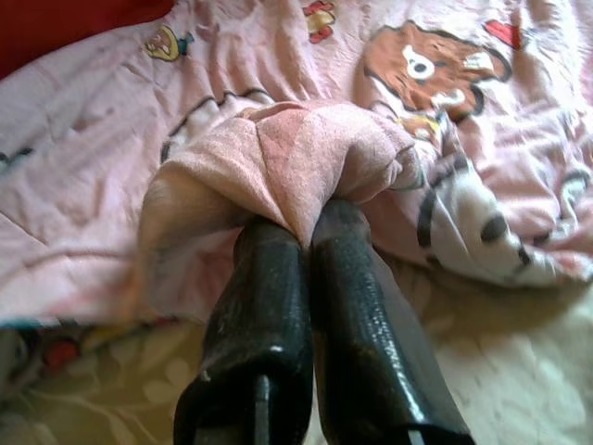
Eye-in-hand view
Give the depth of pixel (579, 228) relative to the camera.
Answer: about 0.302 m
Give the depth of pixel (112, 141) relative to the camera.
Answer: about 0.427 m
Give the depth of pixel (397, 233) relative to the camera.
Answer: about 0.285 m
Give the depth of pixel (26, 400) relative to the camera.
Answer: about 0.286 m
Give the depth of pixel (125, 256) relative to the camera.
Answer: about 0.289 m
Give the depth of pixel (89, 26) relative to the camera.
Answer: about 0.540 m
